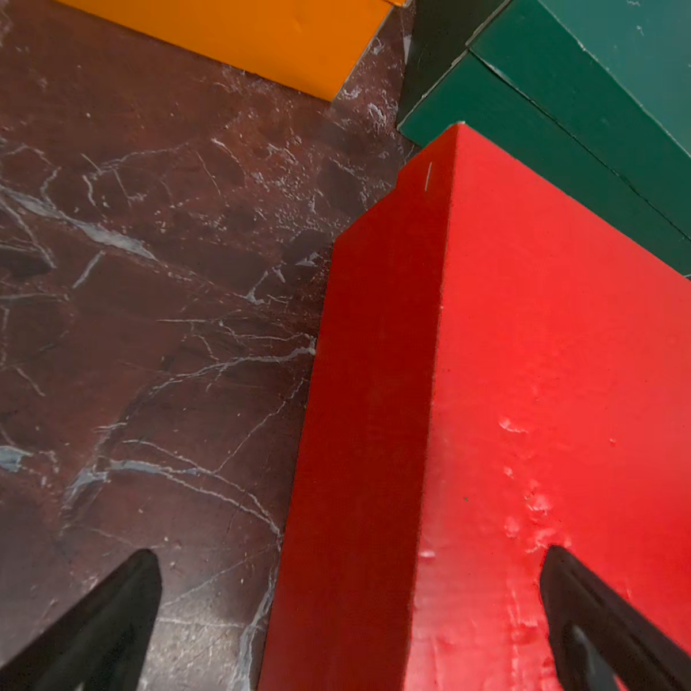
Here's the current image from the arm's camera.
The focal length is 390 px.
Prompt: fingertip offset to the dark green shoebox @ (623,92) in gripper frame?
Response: The move that takes the tool tip to the dark green shoebox @ (623,92), in its own frame, is 0.163m right, 0.109m up and 0.205m forward.

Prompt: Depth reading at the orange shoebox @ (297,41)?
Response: The camera depth at the orange shoebox @ (297,41) is 0.223m.

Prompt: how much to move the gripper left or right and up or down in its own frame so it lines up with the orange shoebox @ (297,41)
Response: Aligning the claw with the orange shoebox @ (297,41) in the gripper's own frame takes 0.029m left and 0.133m up.

